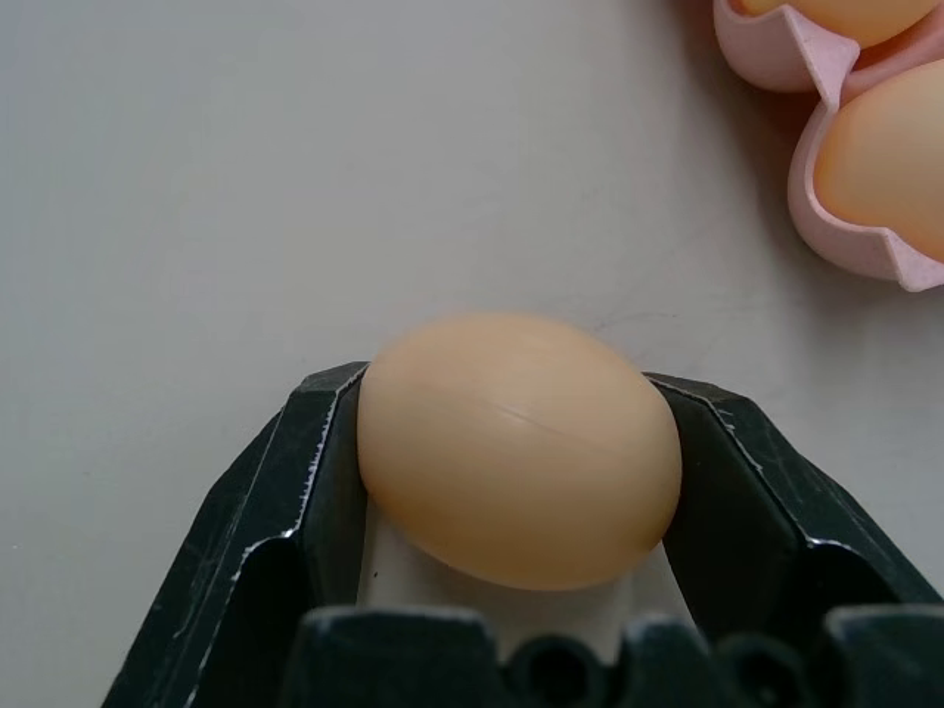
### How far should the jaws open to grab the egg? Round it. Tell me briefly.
Roughly 4 cm.

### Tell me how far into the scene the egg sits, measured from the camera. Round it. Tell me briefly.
7 cm from the camera.

